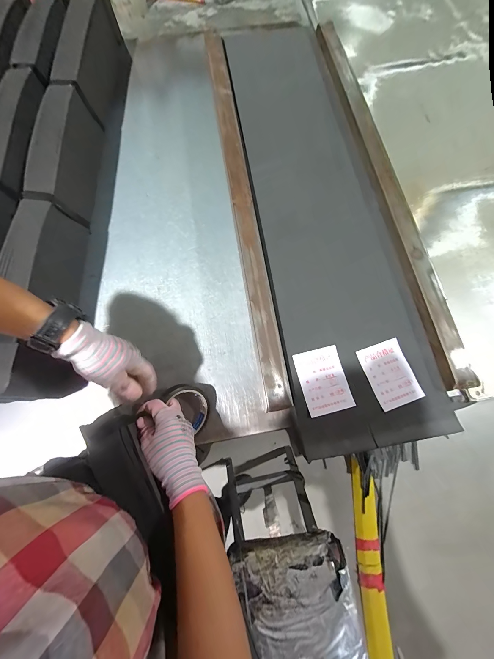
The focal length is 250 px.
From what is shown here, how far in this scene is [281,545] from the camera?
40.9 centimetres

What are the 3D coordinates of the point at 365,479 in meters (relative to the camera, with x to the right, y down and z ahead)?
(0.525, 0.665, 1.098)

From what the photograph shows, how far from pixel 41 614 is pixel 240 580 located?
344 millimetres

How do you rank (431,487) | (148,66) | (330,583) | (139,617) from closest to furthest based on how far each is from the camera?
(139,617), (330,583), (148,66), (431,487)

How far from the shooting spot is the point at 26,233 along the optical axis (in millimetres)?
438

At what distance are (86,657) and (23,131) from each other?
77.7 centimetres

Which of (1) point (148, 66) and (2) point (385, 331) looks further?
(1) point (148, 66)

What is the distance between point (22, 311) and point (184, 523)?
0.963 feet

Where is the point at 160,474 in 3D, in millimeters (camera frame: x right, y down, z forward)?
(-112, 187, 319)

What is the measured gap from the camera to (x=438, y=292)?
432 mm

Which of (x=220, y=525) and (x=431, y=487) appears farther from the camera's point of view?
(x=431, y=487)

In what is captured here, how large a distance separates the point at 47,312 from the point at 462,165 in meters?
0.859

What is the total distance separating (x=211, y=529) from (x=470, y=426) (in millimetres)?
1440

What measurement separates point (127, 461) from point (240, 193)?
0.498 metres

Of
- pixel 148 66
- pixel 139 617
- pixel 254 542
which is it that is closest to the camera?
pixel 139 617

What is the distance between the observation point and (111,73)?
63.7 centimetres

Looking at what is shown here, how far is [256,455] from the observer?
1.170 m

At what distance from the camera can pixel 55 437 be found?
0.495m

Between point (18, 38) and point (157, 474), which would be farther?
point (18, 38)

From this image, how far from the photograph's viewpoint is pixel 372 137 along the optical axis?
0.526 meters

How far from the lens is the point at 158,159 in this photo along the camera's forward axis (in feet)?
1.992

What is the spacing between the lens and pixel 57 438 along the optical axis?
49.5 centimetres

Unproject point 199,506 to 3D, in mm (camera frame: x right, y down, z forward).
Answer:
(-57, 216, 300)
